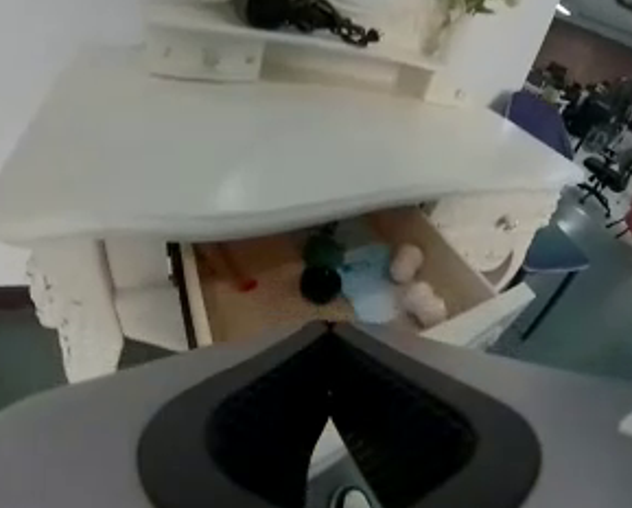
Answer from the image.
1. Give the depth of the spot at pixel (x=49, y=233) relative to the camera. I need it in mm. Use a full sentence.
In this image, the depth of the spot at pixel (x=49, y=233) is roughly 212 millimeters.
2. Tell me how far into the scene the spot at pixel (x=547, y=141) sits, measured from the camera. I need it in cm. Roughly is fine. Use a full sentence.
The range from the camera to the spot at pixel (x=547, y=141) is 102 centimeters.
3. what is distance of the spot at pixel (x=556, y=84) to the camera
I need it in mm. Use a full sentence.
Seen from the camera, the spot at pixel (x=556, y=84) lies at a depth of 5021 millimeters.
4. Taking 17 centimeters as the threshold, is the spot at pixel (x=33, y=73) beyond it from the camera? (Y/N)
Y
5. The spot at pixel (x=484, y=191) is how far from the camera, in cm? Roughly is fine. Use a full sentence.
Relative to the camera, the spot at pixel (x=484, y=191) sits at a depth of 45 centimeters.
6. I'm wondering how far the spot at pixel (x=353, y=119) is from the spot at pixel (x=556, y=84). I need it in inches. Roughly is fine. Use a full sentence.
The straight-line distance between the spot at pixel (x=556, y=84) and the spot at pixel (x=353, y=119) is 283 inches.
